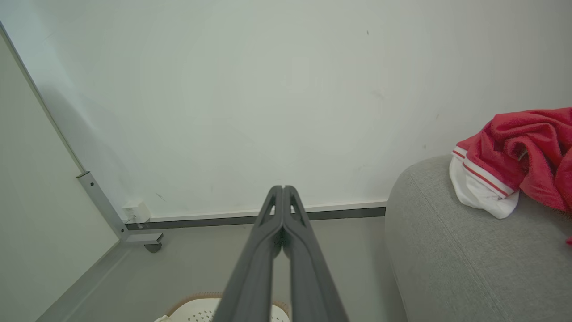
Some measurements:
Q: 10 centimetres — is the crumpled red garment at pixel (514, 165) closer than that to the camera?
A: No
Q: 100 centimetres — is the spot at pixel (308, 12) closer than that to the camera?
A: Yes
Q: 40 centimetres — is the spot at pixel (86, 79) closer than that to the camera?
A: No
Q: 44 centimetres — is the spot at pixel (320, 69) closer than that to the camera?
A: No
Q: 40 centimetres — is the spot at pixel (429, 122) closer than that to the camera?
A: No
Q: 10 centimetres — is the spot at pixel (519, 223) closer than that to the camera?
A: No
